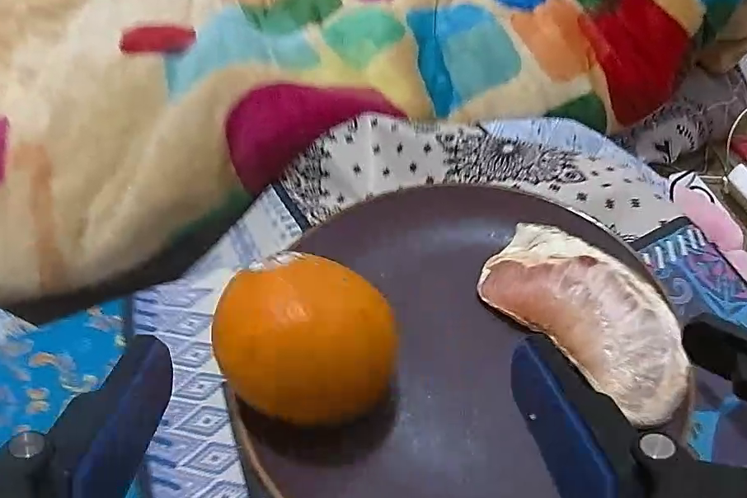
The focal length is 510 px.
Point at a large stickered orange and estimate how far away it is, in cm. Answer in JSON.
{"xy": [302, 331], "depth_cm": 15.7}
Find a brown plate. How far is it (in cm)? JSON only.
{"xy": [434, 488], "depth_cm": 16.6}
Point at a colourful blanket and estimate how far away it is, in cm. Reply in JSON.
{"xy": [59, 119], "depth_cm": 40.6}
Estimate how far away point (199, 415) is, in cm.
19.9
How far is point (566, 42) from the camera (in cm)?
48.9
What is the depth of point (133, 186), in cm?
37.9
